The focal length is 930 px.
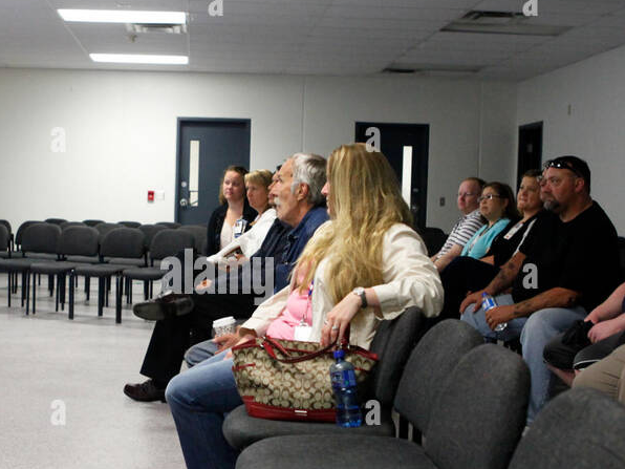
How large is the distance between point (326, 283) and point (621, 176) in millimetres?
7041

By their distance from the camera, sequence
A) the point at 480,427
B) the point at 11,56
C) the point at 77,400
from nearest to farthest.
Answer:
the point at 480,427 → the point at 77,400 → the point at 11,56

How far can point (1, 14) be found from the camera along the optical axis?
8.20 m

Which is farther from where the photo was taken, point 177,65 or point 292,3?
point 177,65

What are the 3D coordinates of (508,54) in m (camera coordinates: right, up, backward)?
(1.97, 1.82, -10.03)

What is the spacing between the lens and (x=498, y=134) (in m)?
12.4

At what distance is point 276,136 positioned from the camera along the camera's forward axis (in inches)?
477

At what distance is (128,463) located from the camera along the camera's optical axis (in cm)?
370

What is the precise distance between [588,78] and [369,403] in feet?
26.7

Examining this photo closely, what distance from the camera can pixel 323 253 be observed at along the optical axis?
114 inches

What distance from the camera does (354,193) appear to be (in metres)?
2.87

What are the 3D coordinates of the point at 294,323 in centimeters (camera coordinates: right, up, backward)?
(-6, -28, -294)

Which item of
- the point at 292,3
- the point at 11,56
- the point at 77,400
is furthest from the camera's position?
the point at 11,56

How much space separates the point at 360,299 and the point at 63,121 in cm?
995

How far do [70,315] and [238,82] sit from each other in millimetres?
4833

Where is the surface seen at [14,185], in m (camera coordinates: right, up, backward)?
(-3.85, 0.64, -11.82)

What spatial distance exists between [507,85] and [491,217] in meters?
6.92

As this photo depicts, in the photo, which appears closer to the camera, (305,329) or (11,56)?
(305,329)

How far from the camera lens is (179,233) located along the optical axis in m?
8.91

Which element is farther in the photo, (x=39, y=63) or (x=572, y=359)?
(x=39, y=63)

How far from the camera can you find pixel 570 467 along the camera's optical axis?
1.46m

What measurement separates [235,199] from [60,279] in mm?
3737

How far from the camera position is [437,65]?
10986 mm
